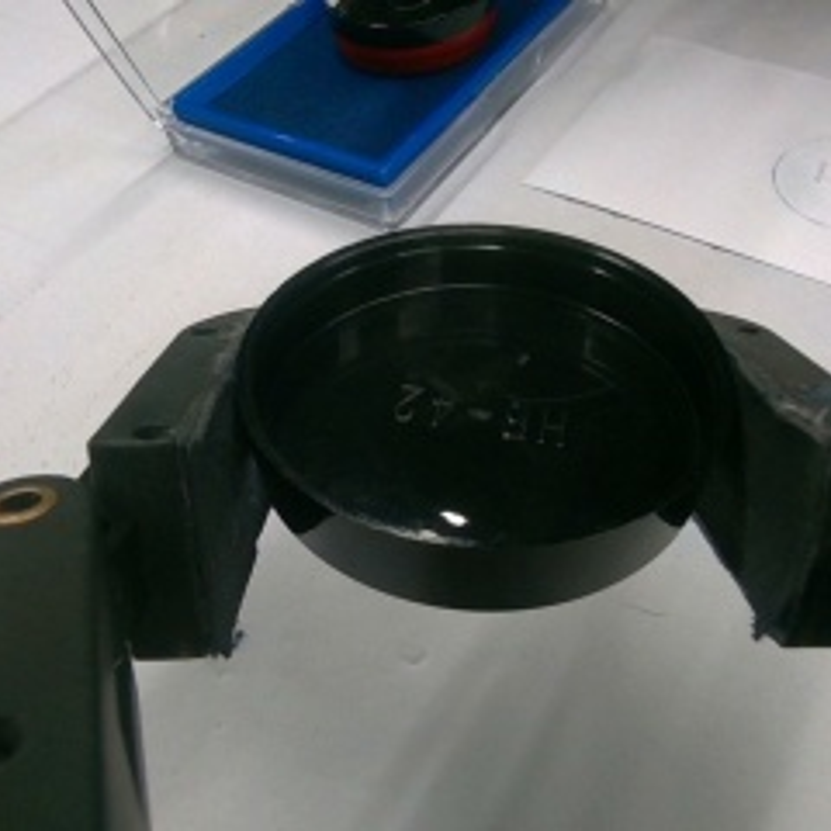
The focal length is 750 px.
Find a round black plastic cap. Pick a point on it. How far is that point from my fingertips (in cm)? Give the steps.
Where the fingertips would meet: pixel (463, 383), depth ≈ 10.8 cm
Round black plastic cap: pixel (472, 444), depth ≈ 10.1 cm
Ahead = object depth − fingertip depth = 10.1 − 10.8 = -0.7 cm
Right of the fingertips ≈ 0.1 cm
Down from the fingertips ≈ 0.8 cm
Distance = √(ahead² + right² + down²) = √((-0.7)² + 0.1² + 0.8²) = 1.1 cm
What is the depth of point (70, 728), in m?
0.050
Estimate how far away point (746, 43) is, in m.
0.243
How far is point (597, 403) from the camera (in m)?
0.104
